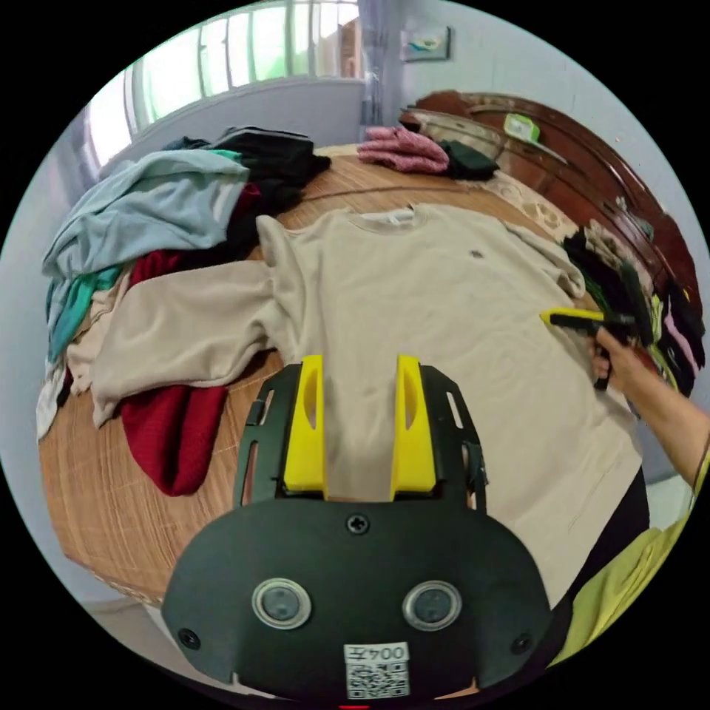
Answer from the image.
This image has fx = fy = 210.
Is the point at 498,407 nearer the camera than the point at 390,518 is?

nope

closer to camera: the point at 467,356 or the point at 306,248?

the point at 467,356

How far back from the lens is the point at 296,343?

about 11.5 inches

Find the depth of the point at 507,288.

about 14.7 inches

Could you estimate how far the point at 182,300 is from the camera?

about 11.6 inches

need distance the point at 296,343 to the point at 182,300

about 9.9 inches

